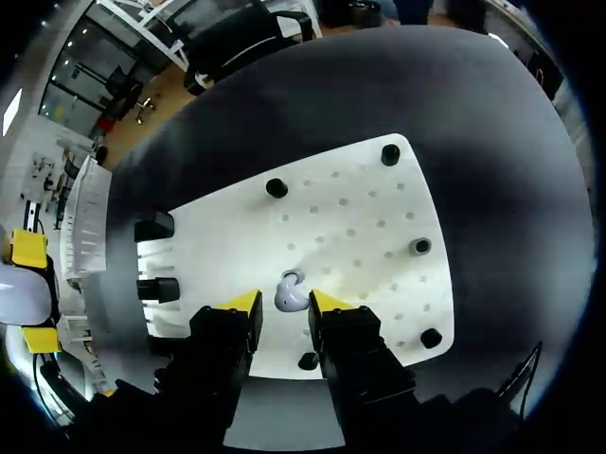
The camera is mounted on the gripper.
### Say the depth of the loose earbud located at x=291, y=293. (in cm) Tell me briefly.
Along the camera's viewing axis, the loose earbud located at x=291, y=293 is 9.5 centimetres out.

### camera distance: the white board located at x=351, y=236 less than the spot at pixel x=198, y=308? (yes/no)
yes

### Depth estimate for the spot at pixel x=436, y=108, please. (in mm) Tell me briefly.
The spot at pixel x=436, y=108 is at a depth of 119 millimetres.

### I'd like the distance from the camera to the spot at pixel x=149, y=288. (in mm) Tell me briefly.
The z-distance from the camera to the spot at pixel x=149, y=288 is 136 millimetres.

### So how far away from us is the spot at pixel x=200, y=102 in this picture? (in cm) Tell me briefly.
Seen from the camera, the spot at pixel x=200, y=102 lies at a depth of 22.2 centimetres.

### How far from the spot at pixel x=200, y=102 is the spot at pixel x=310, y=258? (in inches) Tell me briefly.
Going straight from the spot at pixel x=310, y=258 to the spot at pixel x=200, y=102 covers 9.9 inches.

